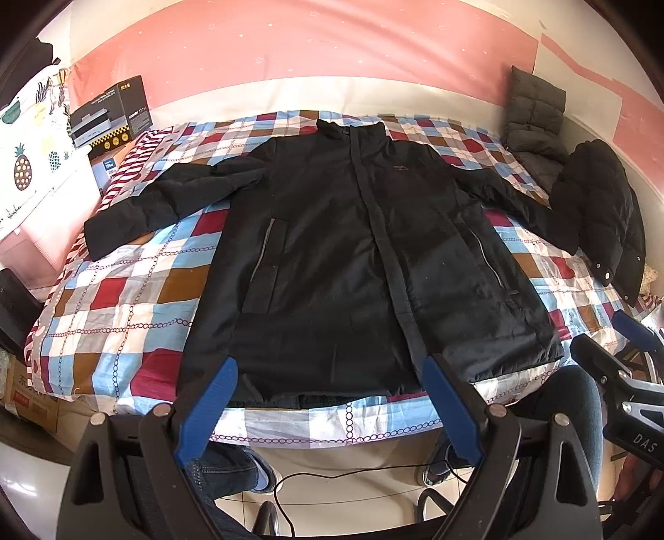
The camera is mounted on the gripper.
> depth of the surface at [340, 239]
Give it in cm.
Around 36.0 cm
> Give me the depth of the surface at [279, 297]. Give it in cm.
Around 29.3 cm
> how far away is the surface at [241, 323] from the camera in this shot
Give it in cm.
Around 26.6 cm
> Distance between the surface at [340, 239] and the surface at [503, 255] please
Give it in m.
Around 0.296 m
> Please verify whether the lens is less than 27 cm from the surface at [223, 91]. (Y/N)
N
